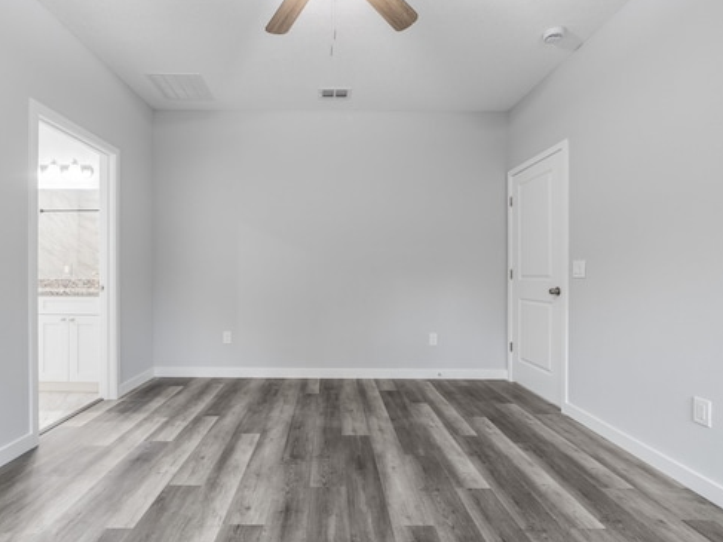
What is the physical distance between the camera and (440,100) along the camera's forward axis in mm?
3760

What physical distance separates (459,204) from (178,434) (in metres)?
3.14

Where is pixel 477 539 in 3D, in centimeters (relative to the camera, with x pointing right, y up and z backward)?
(43, -103, -159)

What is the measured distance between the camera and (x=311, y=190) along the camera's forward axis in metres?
3.95

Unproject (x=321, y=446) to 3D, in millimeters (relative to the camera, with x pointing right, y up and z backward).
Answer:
(-246, -1035, -2380)

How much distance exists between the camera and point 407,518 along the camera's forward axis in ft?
5.58

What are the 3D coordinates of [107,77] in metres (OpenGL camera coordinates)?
(-1.98, 1.50, -2.99)

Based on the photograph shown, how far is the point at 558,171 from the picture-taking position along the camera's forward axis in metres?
3.25

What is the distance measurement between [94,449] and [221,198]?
2.40 metres

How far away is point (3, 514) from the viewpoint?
1594 mm

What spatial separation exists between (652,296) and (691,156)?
739 mm

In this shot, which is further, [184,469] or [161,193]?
[161,193]

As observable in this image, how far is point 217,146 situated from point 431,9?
7.65 feet

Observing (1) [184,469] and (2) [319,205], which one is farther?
(2) [319,205]

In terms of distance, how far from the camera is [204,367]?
12.6 ft

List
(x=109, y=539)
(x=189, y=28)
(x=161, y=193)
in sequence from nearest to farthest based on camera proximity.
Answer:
(x=109, y=539) → (x=189, y=28) → (x=161, y=193)

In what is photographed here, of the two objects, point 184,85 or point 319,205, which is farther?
point 319,205

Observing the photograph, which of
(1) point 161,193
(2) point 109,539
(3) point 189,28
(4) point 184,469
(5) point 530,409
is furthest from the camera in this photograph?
(1) point 161,193

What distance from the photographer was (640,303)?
245 cm

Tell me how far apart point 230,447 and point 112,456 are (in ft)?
2.12

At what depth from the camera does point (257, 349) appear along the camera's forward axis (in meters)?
3.89

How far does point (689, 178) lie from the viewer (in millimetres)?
2135

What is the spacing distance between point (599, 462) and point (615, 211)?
1473 millimetres
